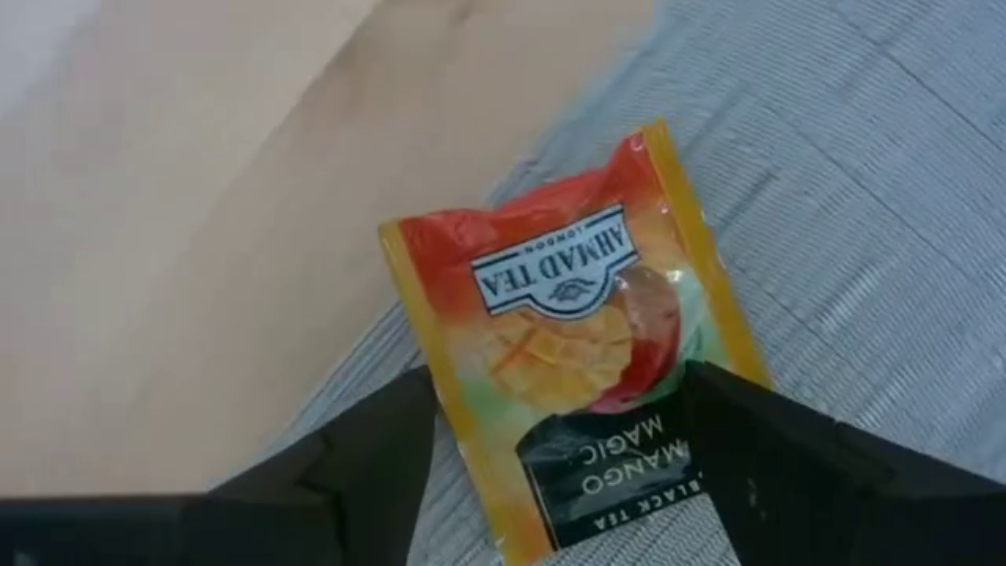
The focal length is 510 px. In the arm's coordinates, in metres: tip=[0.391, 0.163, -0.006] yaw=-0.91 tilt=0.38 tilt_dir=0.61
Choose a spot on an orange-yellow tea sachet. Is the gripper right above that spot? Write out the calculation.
Orange-yellow tea sachet: pixel (566, 313)
Spot straight below the gripper: (554, 376)
Gap right in the image ≈ 0.000 m
Gap up in the image ≈ 0.014 m
Image right, in the arm's axes = (cos(yaw), sin(yaw)) = (cos(-0.91), sin(-0.91)) = (0.614, -0.790)
Image up, in the arm's axes = (-sin(yaw), cos(yaw)) = (0.790, 0.614)
Move = gap right × image right + gap up × image up = 0.000 × (0.614, -0.790) + 0.014 × (0.790, 0.614) = (0.011, 0.009) m
Goal = tip + move = (0.391, 0.163) + (0.011, 0.009) = (0.402, 0.172) m
Distance to move = √(0.011² + 0.009²) = 0.014 m
Lined up (within 0.02 m)? 0.014 < 0.02, so yes
